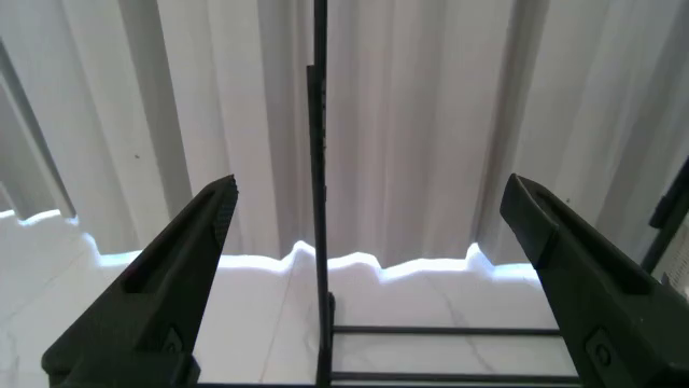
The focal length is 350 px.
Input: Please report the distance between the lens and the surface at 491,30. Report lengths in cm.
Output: 90.6 centimetres
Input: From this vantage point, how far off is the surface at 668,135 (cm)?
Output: 97.9 centimetres
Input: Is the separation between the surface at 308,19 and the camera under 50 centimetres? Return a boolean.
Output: false
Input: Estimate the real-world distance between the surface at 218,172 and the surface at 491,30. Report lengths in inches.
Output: 34.7 inches
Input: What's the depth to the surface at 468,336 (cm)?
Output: 99.0 centimetres
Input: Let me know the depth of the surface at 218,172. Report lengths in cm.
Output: 110.3 centimetres
